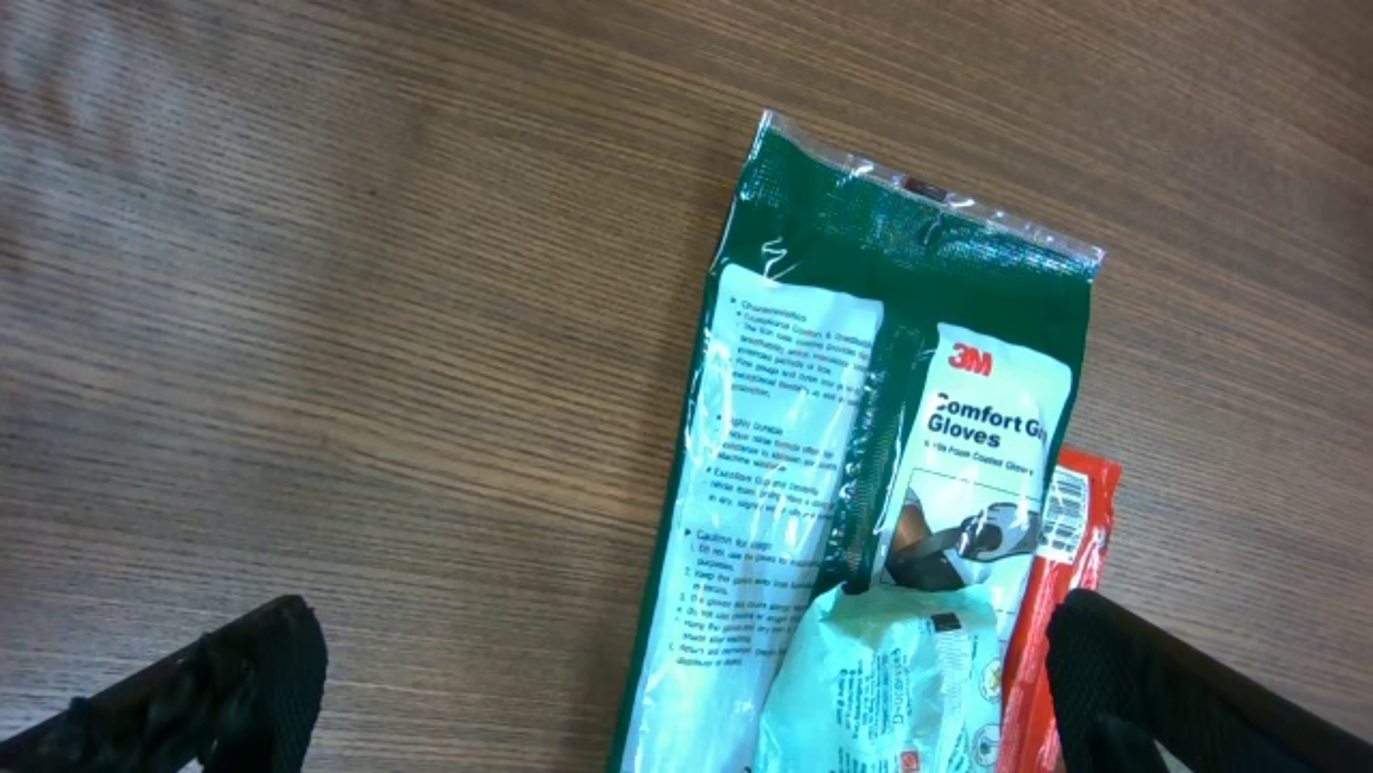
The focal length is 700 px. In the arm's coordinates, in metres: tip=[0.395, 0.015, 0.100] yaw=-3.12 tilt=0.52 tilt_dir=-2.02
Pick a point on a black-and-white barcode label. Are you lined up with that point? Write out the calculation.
Black-and-white barcode label: pixel (1065, 501)
Where the gripper would land: (585, 504)
Gap right in the image: about 0.163 m
Gap up in the image: about -0.002 m
Image right, in the arm's axes = (cos(yaw), sin(yaw)) = (cos(-3.12), sin(-3.12)) = (-1.000, -0.022)
Image up, in the arm's axes = (-sin(yaw), cos(yaw)) = (0.022, -1.000)
Move = gap right * image right + gap up * image up = 0.163 * (-1.000, -0.022) + (-0.002) * (0.022, -1.000) = (-0.163, -0.002) m
Target = tip + move = (0.395, 0.015) + (-0.163, -0.002) = (0.232, 0.013) m
Distance to move = sqrt((-0.163)^2 + (-0.002)^2) = 0.163 m
Lined up (within 0.02 m)? 0.163 >= 0.02, so no
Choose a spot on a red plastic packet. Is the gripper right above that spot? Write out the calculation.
Red plastic packet: pixel (1069, 557)
Where the gripper would land: (585, 504)
Gap right in the image: about 0.165 m
Gap up in the image: about -0.022 m
Image right, in the arm's axes = (cos(yaw), sin(yaw)) = (cos(-3.12), sin(-3.12)) = (-1.000, -0.022)
Image up, in the arm's axes = (-sin(yaw), cos(yaw)) = (0.022, -1.000)
Move = gap right * image right + gap up * image up = 0.165 * (-1.000, -0.022) + (-0.022) * (0.022, -1.000) = (-0.165, 0.018) m
Target = tip + move = (0.395, 0.015) + (-0.165, 0.018) = (0.230, 0.033) m
Distance to move = sqrt((-0.165)^2 + 0.018^2) = 0.166 m
Lined up (within 0.02 m)? 0.166 >= 0.02, so no
